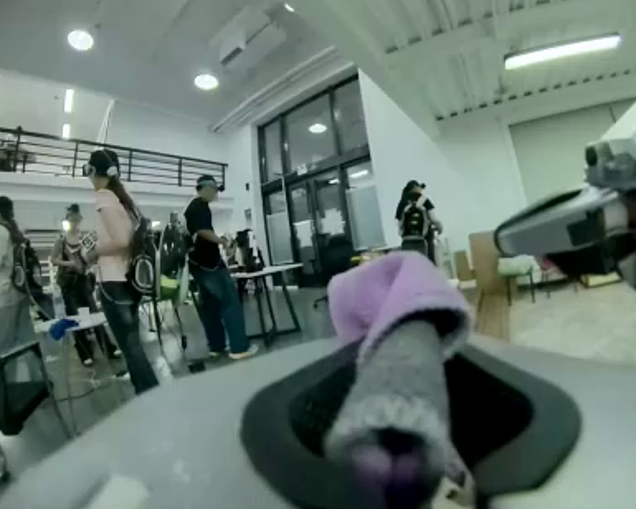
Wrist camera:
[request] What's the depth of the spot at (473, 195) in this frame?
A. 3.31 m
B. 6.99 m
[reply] A.
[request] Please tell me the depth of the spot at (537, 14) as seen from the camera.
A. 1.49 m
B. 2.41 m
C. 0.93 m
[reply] C.
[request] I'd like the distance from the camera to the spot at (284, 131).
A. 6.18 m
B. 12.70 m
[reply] A.
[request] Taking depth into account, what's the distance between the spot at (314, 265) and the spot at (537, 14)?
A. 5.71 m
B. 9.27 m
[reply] A.
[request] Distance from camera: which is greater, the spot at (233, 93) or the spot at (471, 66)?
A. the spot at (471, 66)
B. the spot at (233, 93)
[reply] B.
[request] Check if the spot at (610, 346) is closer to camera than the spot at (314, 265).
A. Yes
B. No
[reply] A.
